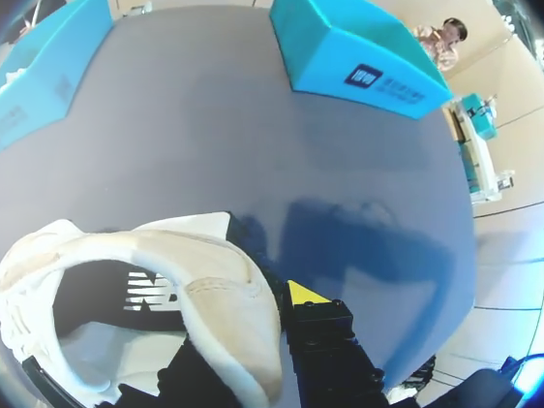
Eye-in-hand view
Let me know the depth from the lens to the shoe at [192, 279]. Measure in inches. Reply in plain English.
2.6 inches.
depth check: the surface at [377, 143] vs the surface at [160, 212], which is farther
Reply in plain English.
The surface at [377, 143].
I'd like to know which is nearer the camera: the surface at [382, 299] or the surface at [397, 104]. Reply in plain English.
Looks like the surface at [382, 299].
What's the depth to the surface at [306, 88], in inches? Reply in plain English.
It's 11.8 inches away.
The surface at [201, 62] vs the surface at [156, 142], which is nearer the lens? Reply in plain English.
Closer: the surface at [156, 142]
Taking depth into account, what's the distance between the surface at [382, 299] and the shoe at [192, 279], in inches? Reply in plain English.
Close to 13.1 inches.
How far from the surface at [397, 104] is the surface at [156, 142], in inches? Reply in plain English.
Somewhere around 18.0 inches.
